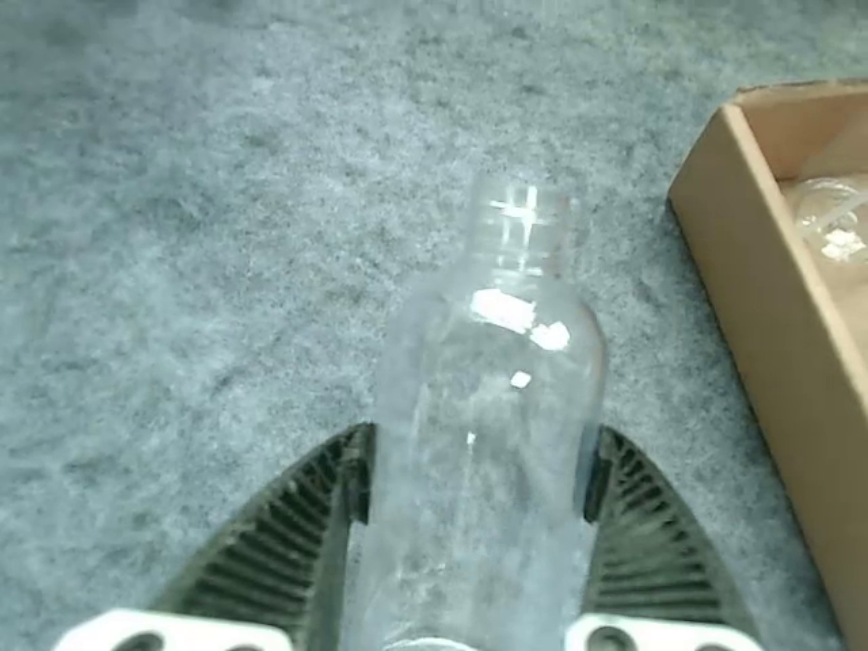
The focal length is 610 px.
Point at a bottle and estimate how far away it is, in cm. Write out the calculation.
Location: (492, 369)
Edges: (377, 409), (595, 436)
Size in pixels = √((595 - 377)² + (436 - 409)²) = 220 px
Physical size ≈ 4.4 cm
Distance = focal length × physical size / size in pixels = 610 × 4.4 / 220 = 12.2 cm
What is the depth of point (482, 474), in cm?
12.0
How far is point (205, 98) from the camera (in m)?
0.205
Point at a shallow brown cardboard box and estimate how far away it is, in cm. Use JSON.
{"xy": [791, 308], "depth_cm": 15.3}
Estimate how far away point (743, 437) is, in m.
0.175
